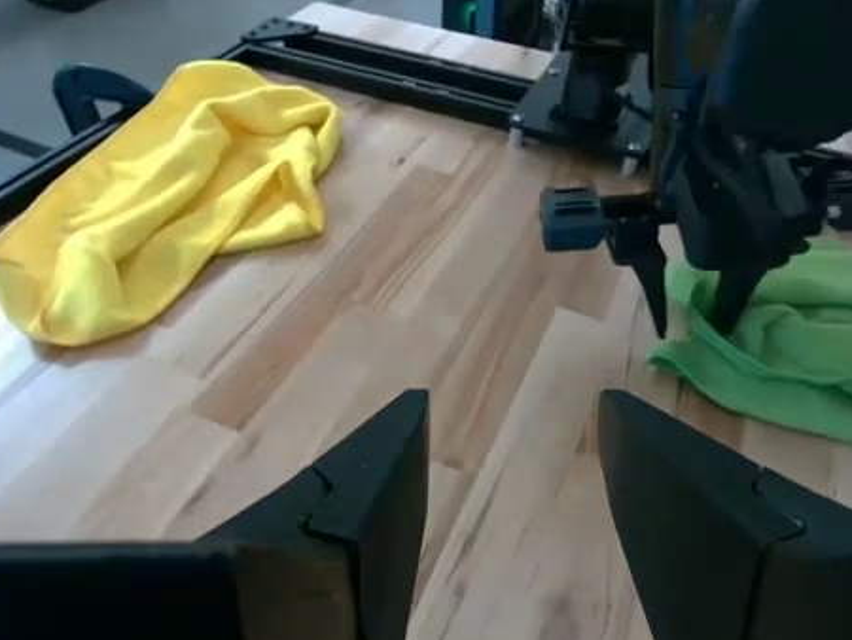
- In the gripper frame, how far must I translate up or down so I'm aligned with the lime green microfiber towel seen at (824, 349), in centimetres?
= down: 9.3
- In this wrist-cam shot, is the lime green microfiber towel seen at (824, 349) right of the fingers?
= yes
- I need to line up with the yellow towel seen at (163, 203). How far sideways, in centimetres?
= left: 23.4
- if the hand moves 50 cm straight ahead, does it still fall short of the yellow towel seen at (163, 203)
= no
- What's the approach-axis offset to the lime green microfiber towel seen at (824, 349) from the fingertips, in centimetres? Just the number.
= 25.0
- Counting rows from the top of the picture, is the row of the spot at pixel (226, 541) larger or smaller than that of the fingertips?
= larger
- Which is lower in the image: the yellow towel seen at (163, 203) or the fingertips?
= the fingertips
